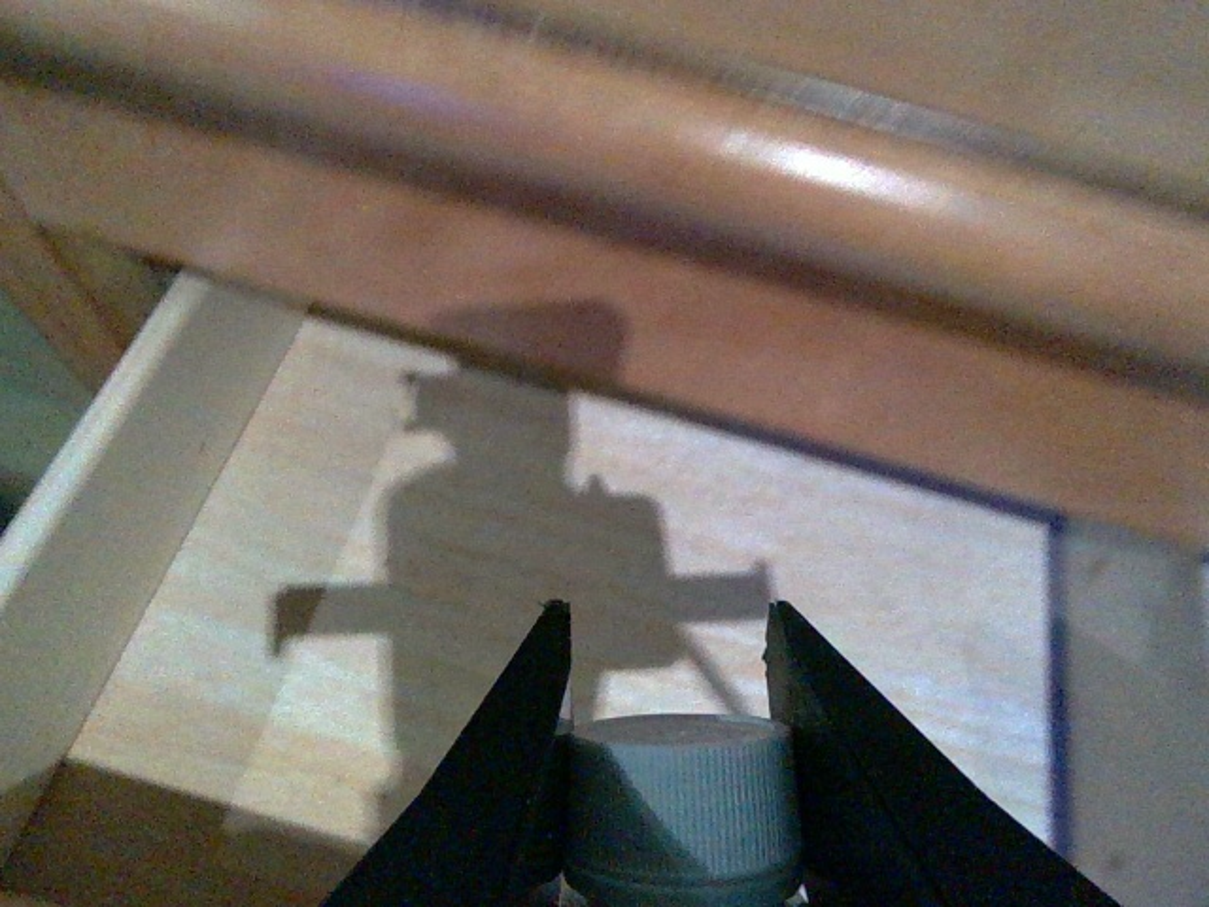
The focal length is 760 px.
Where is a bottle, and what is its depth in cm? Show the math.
Position in the image: (677, 804)
Edge pixels: (567, 810), (796, 810)
Span in pixels = 796 - 567 = 229 px
Physical span ≈ 2.4 cm
Distance from the camera = focal length * physical span / span in pixels = 760 * 2.4 / 229 = 8.0 cm
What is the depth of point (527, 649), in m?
0.09
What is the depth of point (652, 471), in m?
0.32
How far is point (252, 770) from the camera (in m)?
0.25
